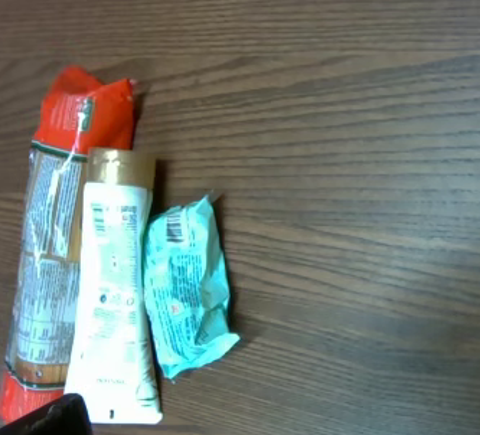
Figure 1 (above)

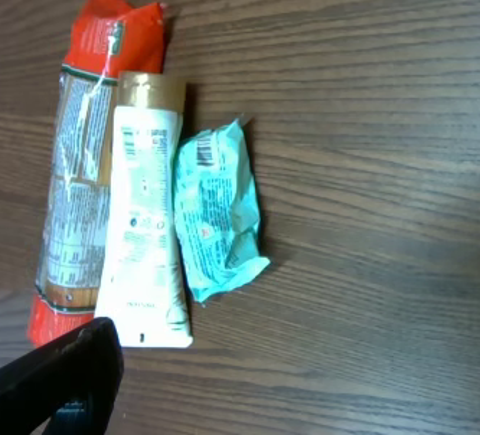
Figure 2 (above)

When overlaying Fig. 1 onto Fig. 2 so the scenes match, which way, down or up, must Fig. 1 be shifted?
up
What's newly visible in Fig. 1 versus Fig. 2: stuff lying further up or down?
up
